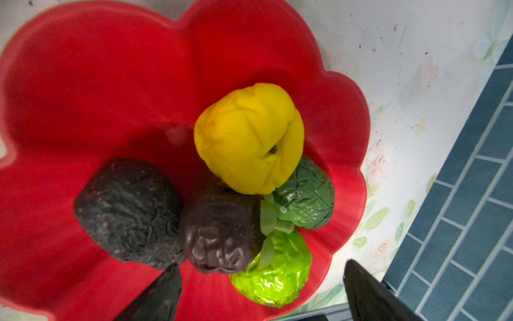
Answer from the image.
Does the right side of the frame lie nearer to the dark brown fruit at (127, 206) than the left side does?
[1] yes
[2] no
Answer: 2
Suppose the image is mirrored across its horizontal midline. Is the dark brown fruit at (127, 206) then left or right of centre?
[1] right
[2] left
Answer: 2
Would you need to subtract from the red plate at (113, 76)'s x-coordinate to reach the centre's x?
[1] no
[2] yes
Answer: 1
